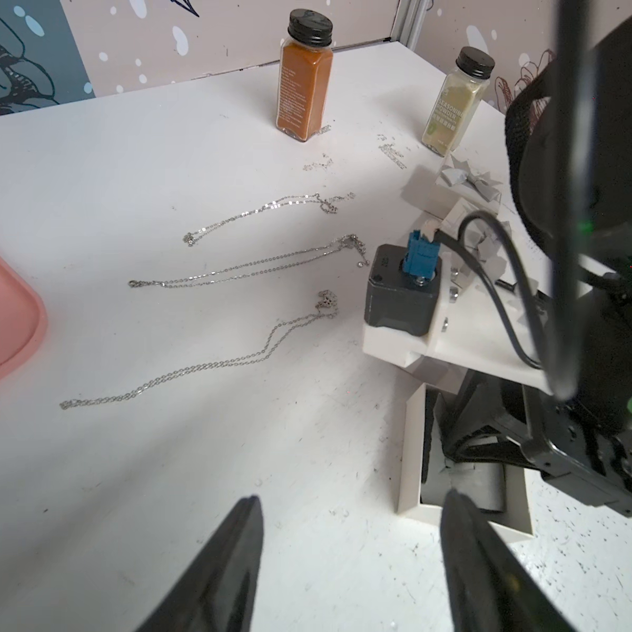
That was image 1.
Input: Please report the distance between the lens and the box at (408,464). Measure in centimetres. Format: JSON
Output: {"result_cm": 22.8}
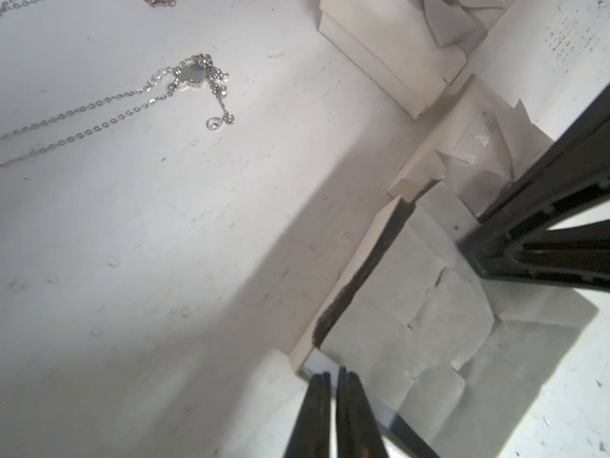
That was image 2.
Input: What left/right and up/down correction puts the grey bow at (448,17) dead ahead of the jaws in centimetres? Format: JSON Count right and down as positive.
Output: {"right_cm": 5.1, "down_cm": -9.2}
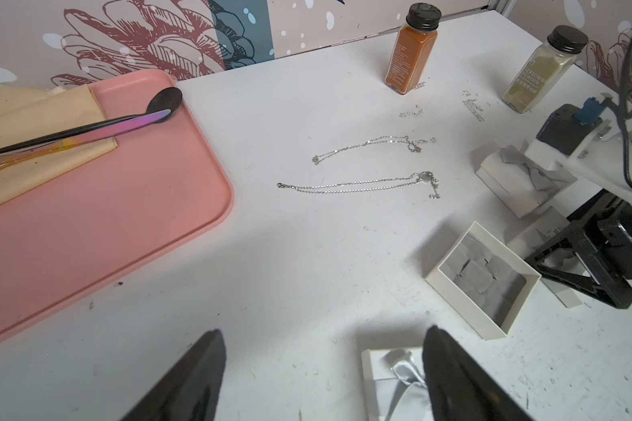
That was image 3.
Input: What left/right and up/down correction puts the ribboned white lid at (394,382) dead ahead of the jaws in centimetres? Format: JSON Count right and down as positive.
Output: {"right_cm": 5.1, "down_cm": 11.6}
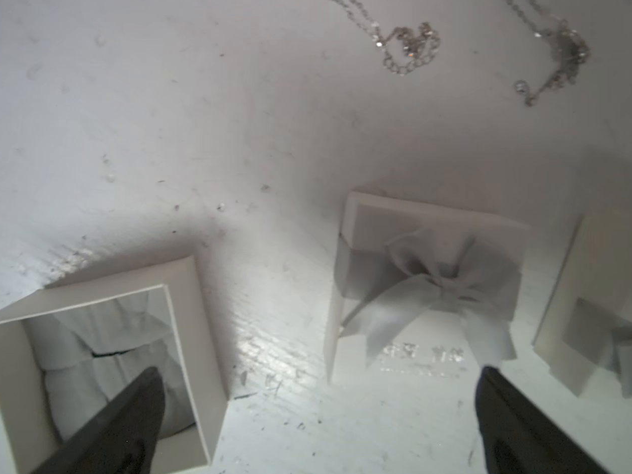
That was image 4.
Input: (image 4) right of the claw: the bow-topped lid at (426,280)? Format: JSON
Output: {"result": true}
